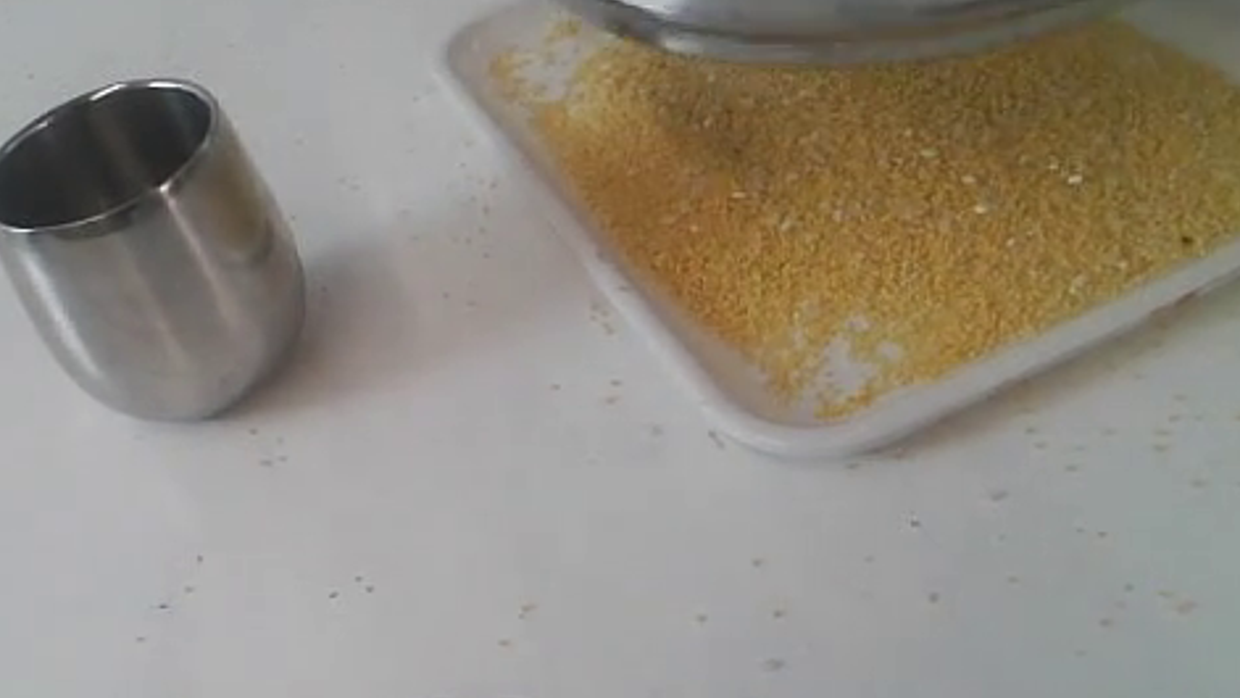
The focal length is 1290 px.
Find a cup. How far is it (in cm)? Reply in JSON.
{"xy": [135, 227], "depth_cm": 31.8}
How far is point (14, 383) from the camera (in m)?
0.410
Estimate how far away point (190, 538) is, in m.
0.339
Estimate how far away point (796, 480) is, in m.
0.302
